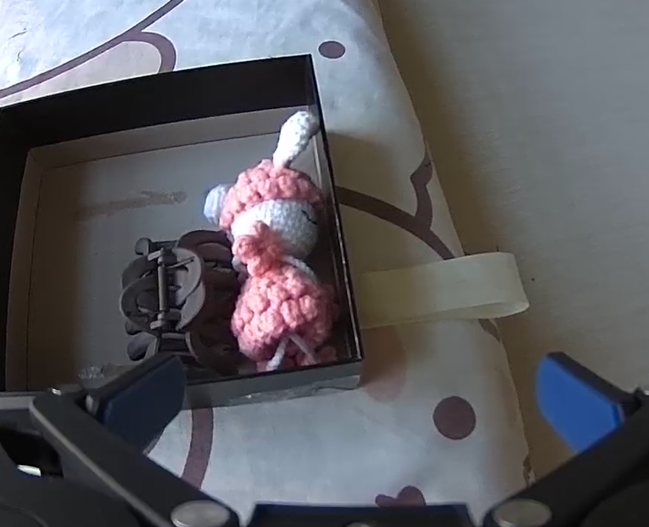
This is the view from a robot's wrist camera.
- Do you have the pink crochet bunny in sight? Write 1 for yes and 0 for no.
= 1
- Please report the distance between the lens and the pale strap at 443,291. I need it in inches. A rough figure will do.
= 12
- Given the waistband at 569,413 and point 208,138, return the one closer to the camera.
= Waistband not found
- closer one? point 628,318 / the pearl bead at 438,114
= Not in frame
